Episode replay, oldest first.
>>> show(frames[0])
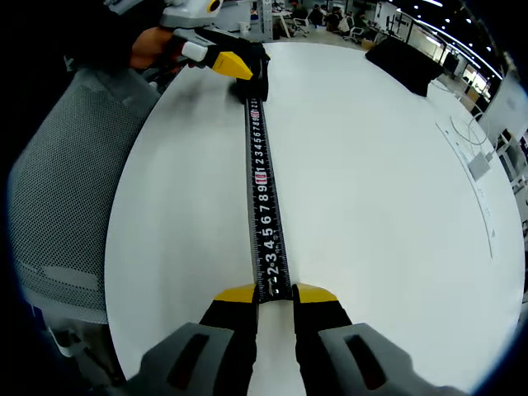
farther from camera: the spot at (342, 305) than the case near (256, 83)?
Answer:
No
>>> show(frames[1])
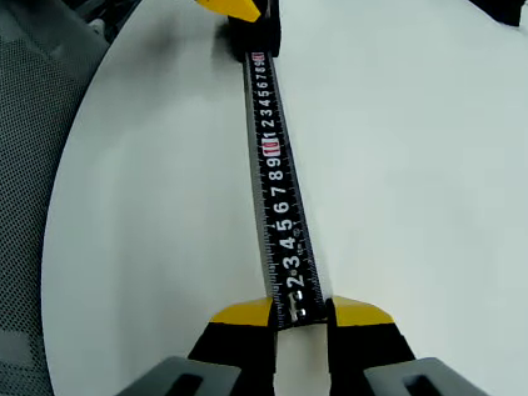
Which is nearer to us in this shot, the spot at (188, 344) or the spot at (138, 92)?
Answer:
The spot at (188, 344)
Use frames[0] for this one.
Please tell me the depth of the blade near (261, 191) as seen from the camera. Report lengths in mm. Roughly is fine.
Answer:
Roughly 147 millimetres
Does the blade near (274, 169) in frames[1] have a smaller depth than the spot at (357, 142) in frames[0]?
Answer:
Yes
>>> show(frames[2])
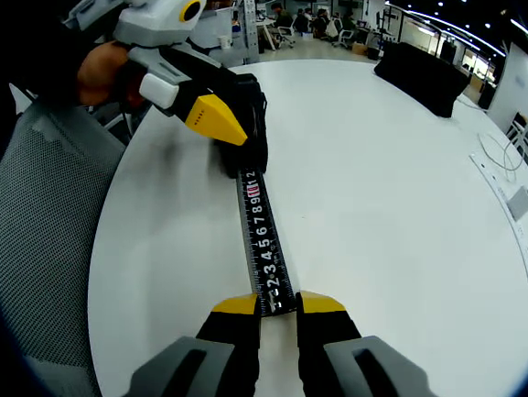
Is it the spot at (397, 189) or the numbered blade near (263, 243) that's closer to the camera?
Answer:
The numbered blade near (263, 243)
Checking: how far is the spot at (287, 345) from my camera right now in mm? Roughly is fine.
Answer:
Roughly 101 millimetres
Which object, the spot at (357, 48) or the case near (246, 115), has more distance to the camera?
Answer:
The spot at (357, 48)
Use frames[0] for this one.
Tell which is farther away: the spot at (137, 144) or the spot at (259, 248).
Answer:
The spot at (137, 144)
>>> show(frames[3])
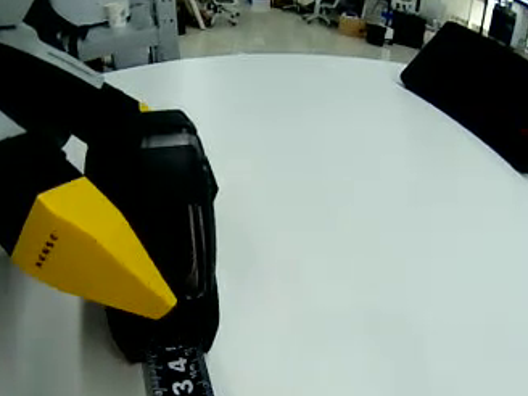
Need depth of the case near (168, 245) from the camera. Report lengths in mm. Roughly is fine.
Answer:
Roughly 104 millimetres
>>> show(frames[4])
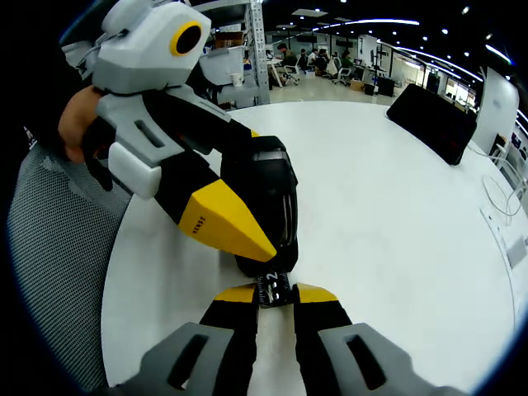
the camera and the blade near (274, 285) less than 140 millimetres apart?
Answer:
Yes
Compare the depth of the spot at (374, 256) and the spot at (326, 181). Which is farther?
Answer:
The spot at (326, 181)
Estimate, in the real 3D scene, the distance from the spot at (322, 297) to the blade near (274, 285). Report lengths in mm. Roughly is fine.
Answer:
Roughly 36 millimetres
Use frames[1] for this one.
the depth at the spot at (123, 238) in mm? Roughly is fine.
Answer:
Roughly 158 millimetres
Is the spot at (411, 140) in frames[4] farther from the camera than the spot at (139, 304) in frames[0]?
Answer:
Yes
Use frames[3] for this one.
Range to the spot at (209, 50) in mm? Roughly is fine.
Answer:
Roughly 3013 millimetres
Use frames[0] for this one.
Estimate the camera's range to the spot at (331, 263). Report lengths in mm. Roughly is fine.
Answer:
Roughly 131 millimetres
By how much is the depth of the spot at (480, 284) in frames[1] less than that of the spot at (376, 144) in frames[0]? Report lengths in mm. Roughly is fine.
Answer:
69 millimetres
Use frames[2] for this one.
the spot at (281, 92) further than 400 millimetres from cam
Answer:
No
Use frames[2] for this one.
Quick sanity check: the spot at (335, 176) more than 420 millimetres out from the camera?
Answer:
No
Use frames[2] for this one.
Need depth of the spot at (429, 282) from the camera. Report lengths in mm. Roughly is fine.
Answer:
Roughly 106 millimetres
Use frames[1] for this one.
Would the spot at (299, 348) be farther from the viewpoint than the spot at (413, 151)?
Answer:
No
